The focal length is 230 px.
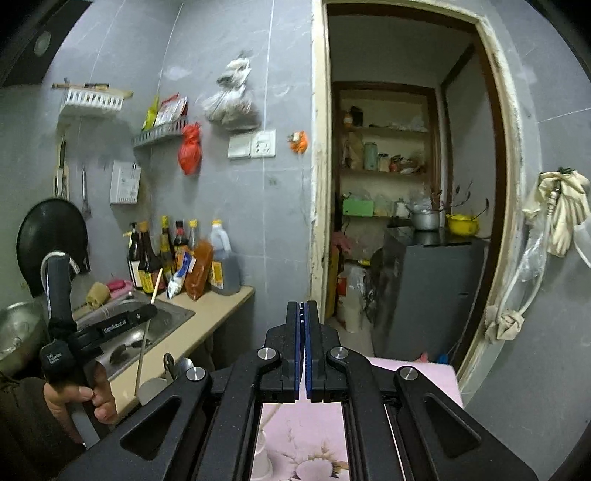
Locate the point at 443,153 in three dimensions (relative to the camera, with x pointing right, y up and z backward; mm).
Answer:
(1182, 773, -1437)

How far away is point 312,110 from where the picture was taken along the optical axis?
2.000 feet

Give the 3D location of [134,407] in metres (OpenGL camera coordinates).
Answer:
(-0.318, -0.306, -0.274)

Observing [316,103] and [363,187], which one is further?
[363,187]

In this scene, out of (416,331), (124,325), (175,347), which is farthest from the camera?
(416,331)

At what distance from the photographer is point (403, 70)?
1.35 meters

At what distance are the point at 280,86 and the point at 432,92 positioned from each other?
1627 mm

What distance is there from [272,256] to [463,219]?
1018mm

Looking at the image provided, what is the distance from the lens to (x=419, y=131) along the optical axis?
1.52 metres

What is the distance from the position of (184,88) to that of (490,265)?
1.43 metres

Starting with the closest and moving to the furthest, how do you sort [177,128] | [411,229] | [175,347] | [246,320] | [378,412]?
[378,412]
[175,347]
[177,128]
[246,320]
[411,229]

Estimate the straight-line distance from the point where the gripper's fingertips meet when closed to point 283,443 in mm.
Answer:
297

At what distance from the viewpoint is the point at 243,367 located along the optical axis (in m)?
0.07

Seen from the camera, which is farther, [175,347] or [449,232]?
[449,232]

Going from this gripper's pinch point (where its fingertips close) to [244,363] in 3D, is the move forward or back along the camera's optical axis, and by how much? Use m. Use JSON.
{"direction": "back", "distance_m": 0.058}

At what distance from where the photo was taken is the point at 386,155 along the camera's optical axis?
5.690 ft

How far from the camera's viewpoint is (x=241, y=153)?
692 mm

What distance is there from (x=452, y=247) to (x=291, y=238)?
0.80 meters

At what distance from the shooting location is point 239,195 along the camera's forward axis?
2.430 feet

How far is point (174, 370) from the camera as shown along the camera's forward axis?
237mm

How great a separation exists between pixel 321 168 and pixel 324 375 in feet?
2.19

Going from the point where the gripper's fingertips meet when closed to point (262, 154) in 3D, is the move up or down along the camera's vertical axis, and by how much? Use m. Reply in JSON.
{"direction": "up", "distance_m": 0.341}

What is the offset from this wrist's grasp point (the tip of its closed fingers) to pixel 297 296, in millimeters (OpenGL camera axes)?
(0, -126, -651)

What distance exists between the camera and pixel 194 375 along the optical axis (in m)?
0.06

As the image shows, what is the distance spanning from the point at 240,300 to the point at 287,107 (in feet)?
2.12

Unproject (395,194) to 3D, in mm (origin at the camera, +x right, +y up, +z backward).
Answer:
(860, 485, -1816)

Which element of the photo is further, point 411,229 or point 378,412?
point 411,229
